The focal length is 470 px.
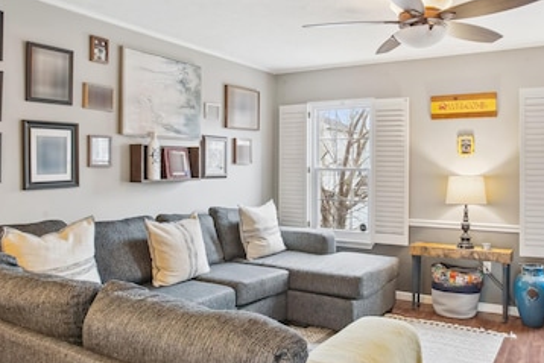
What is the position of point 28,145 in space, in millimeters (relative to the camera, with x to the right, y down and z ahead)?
(-1567, -240, 3308)

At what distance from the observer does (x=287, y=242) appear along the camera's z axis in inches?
183

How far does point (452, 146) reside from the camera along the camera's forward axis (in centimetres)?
443

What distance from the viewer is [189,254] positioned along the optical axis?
12.0ft

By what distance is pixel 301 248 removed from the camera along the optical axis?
14.9 feet

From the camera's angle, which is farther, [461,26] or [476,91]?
[476,91]

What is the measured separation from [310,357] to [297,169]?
3869mm

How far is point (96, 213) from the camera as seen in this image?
3770 mm

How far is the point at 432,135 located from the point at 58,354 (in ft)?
12.7

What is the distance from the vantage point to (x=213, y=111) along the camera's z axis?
4.76m

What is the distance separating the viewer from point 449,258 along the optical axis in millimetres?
4413

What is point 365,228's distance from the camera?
4.96 m

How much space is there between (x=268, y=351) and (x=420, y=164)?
12.3ft

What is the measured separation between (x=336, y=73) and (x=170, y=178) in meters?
2.22

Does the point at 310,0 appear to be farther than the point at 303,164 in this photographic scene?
No

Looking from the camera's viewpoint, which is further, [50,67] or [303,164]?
[303,164]

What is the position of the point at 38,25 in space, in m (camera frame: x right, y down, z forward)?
(-1.54, -1.05, 3.38)

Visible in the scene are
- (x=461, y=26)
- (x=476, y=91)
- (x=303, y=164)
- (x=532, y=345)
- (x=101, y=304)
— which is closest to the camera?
(x=101, y=304)

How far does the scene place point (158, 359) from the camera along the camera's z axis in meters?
1.40

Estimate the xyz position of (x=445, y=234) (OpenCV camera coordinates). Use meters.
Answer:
(1.75, 0.53, 4.48)

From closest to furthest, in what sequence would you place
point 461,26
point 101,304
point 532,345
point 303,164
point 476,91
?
point 101,304, point 461,26, point 532,345, point 476,91, point 303,164

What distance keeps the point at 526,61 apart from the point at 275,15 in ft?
7.76

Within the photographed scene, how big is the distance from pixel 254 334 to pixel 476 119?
376cm
